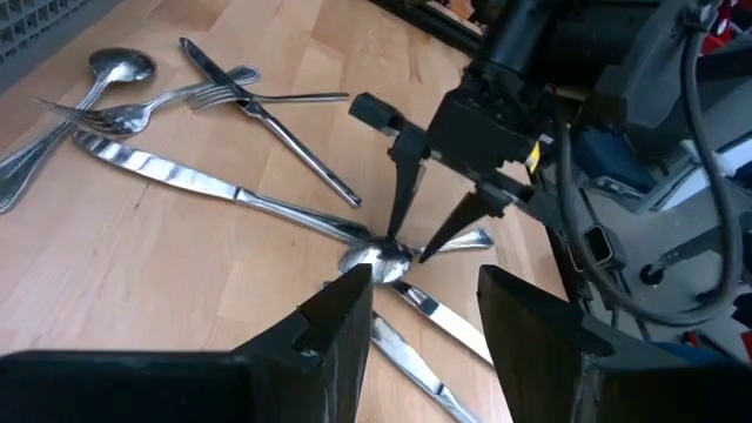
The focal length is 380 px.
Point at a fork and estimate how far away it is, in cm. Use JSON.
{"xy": [121, 121], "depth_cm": 26.3}
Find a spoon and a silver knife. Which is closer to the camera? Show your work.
Spoon: pixel (121, 65), depth ~ 28.6 cm
Silver knife: pixel (173, 174), depth ~ 25.9 cm
Comparison: 25.9 < 28.6
Closer to the camera: silver knife
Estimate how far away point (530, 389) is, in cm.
7.4
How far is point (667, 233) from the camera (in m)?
2.464
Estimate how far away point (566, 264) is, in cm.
42.2
